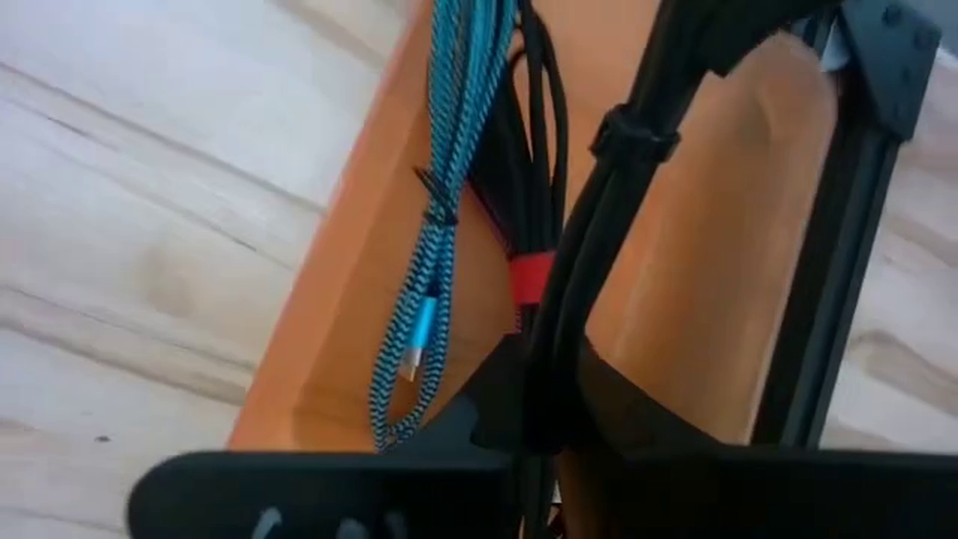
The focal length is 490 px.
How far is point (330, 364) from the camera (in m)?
0.173
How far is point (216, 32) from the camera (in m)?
0.168
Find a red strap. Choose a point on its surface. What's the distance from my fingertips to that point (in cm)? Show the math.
Where the fingertips would meet: at (533, 354), depth ≈ 10.9 cm
Red strap: at (530, 267), depth ≈ 15.6 cm
Ahead = object depth - fingertip depth = 15.6 - 10.9 = 4.7 cm
Right of the fingertips ≈ 0.4 cm
Down from the fingertips ≈ -2.0 cm
Distance = √(ahead² + right² + down²) = √(4.7² + 0.4² + (-2.0)²) = 5.1 cm
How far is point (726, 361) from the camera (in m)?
0.151
